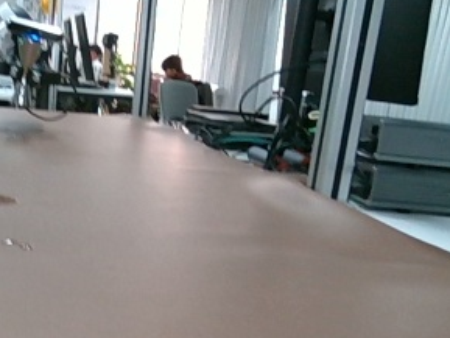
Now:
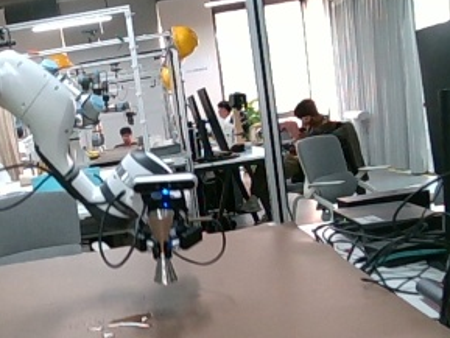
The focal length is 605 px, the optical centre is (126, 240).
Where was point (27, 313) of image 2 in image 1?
out of view
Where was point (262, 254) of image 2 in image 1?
[119, 128]
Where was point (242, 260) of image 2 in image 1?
[100, 129]
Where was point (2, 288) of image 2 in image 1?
out of view
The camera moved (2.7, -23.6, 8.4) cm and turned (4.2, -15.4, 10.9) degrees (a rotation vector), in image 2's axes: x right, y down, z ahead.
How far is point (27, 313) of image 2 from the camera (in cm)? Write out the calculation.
Same point in image 1: out of view, so can't triangulate
Depth by eye ≈ 123.2 cm
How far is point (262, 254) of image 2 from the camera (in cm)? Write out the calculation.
Same point in image 1: (119, 128)
Lens distortion: small
Without the rotation = (119, 128) rotated by (-4.2, 15.4, -10.9) degrees = (266, 158)
Shift in y = 158 - 254 = -96 px
Pixels from centre = 158 - 240 = -82 px
Depth = (focal length * move down - pixels from centre * move ahead) / shift = (605 * (-23.6) - (-82) * 8.4) / (-96) = (-14278 - (-688.8)) / (-96) = -13589.2 / (-96) = 141.6 cm
